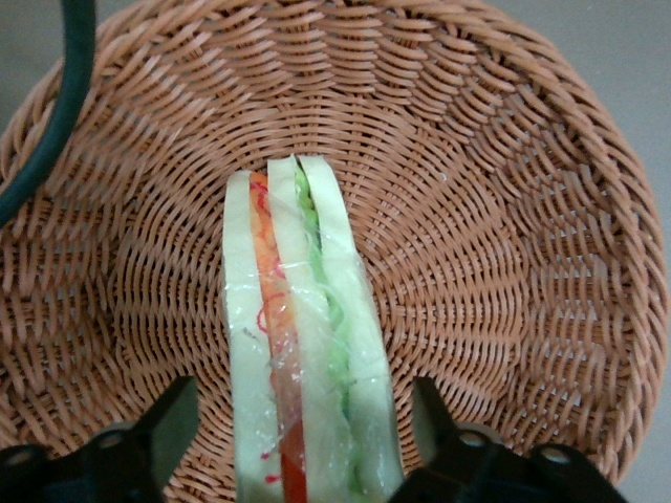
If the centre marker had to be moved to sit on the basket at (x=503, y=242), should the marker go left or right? Right.
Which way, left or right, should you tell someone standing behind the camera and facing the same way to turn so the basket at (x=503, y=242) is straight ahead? Right.
